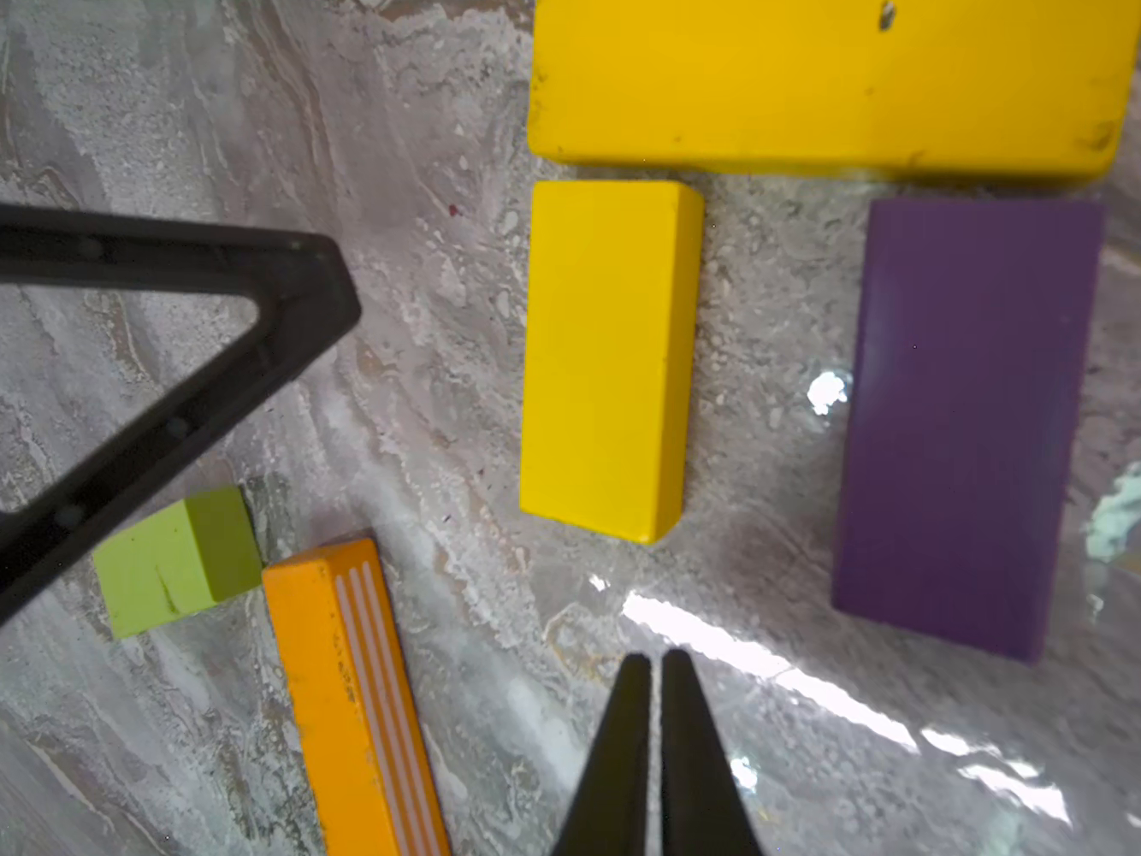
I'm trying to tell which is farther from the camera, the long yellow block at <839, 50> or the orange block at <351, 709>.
The orange block
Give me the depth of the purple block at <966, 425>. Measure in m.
0.082 meters
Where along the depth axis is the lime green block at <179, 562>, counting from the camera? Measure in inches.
6.5 inches
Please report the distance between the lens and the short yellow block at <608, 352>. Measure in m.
0.105 meters
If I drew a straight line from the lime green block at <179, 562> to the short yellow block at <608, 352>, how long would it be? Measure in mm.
153 millimeters
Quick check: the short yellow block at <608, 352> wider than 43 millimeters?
No
